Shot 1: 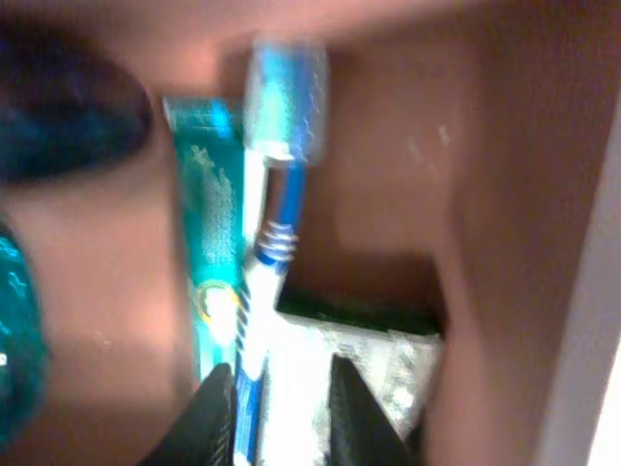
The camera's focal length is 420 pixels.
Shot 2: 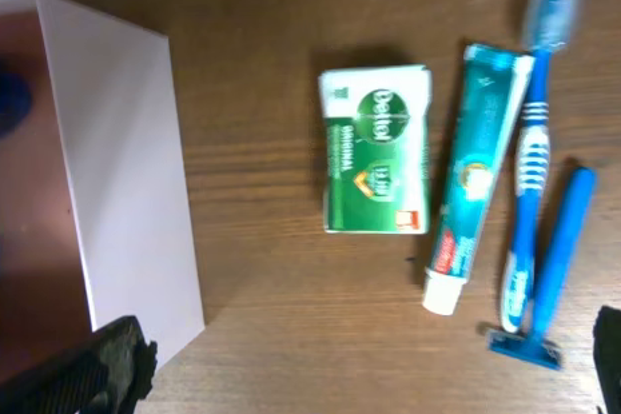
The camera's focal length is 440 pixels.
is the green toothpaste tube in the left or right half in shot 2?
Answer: right
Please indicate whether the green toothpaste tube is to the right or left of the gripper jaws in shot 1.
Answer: left
